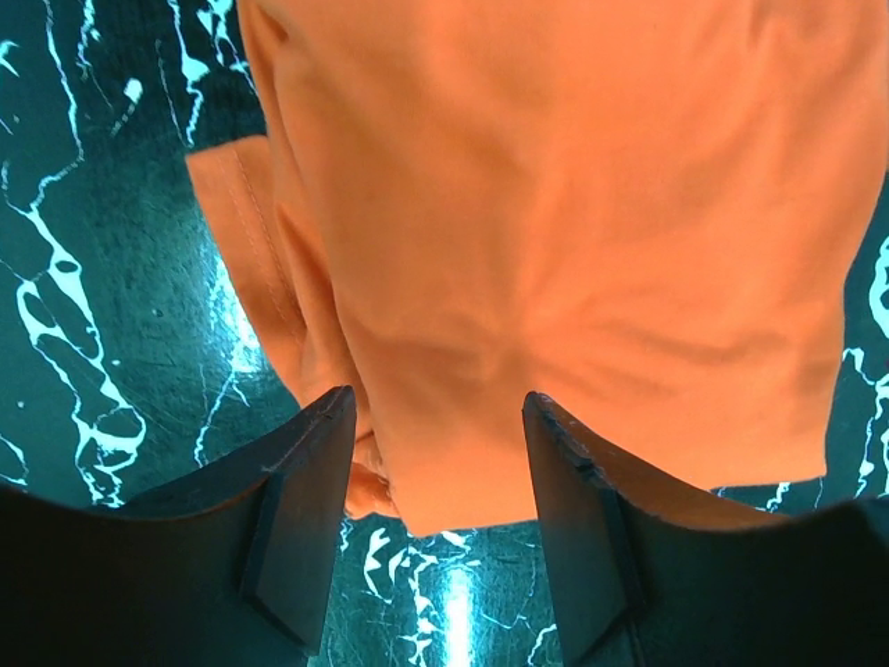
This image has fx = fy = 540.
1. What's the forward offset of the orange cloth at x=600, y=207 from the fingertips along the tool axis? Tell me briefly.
Something like 5.4 centimetres.
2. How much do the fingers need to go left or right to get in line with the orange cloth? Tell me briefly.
Roughly 4.8 centimetres right for the orange cloth.
